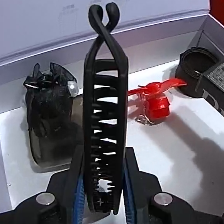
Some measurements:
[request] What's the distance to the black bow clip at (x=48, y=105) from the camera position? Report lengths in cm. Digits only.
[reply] 14.2
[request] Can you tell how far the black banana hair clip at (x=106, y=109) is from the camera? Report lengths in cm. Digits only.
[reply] 7.8
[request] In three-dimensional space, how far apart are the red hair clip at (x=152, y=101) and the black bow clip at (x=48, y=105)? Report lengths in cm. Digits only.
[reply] 8.6
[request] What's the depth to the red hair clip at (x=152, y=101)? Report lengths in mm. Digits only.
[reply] 187
